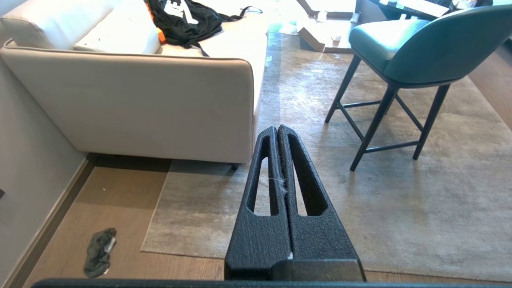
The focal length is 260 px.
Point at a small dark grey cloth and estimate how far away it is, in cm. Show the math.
Pixel: (99, 251)
Edges: (87, 249), (110, 255)
Apparent size = sqrt((110 - 87)^2 + (255 - 249)^2) = 24 px
Real size: about 9.8 cm
Depth = focal length * real size / apparent size = 260 * 9.8 / 24 = 106.2 cm
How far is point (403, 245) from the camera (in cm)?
111.2
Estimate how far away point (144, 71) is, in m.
0.845
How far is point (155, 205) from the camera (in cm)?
121.1
